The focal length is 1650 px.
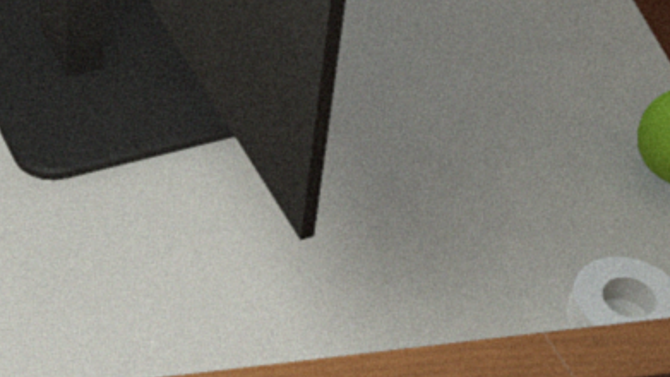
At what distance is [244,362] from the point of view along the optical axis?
0.926 meters

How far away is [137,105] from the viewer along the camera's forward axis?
1058mm

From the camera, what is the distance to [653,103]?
1053mm

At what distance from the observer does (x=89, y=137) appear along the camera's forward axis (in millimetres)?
1031

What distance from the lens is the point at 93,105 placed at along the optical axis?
1.053 meters

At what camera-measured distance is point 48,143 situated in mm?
1024

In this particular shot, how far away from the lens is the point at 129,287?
37.72 inches
